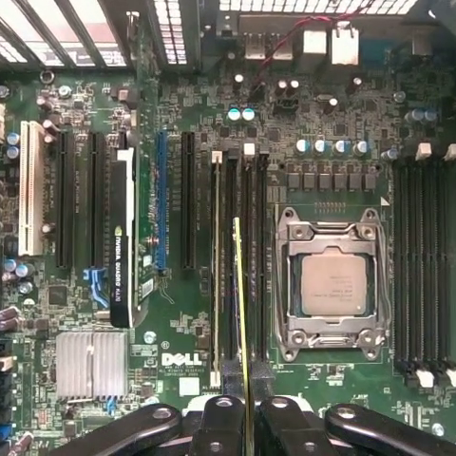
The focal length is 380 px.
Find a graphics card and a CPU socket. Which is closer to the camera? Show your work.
Graphics card: pixel (123, 257), depth ~ 18.2 cm
CPU socket: pixel (333, 286), depth ~ 24.7 cm
Compare the depths: 18.2 < 24.7
Closer: graphics card
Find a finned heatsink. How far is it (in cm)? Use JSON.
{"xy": [90, 365], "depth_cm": 23.9}
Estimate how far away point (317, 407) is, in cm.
25.2
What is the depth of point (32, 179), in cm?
23.6
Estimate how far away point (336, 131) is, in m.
0.26
